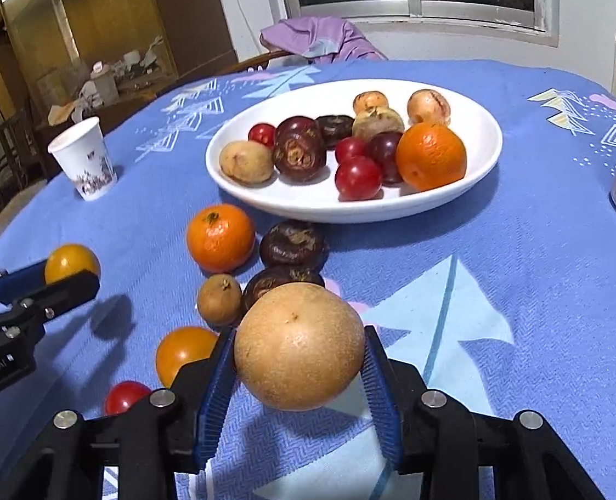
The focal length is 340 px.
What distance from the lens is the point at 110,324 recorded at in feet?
0.664

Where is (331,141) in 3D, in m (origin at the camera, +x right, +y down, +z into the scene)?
(0.021, -0.096, 0.288)

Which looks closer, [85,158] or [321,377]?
[321,377]

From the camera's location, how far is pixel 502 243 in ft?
0.649

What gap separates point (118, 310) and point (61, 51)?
73.48 inches

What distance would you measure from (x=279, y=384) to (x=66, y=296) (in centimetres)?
12.3

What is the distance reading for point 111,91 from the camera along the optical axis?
3.601 feet

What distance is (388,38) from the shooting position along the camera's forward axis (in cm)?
112.1

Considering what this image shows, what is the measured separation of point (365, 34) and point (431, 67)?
35.11 inches

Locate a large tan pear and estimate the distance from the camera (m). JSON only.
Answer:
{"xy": [299, 346], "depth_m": 0.100}

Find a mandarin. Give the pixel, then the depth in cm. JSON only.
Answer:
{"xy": [220, 238], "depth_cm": 19.8}

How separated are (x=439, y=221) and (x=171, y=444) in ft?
0.690

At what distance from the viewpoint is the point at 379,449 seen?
127 mm

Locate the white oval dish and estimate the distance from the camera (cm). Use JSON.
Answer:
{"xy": [479, 134], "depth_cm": 25.7}

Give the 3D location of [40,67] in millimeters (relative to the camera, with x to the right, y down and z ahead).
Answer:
(-1470, -1014, 1212)

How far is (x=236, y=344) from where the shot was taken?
0.365ft

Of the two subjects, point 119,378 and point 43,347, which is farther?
point 43,347

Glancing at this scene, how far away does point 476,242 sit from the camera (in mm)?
203

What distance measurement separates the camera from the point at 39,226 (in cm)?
32.3

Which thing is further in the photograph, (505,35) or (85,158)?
(505,35)
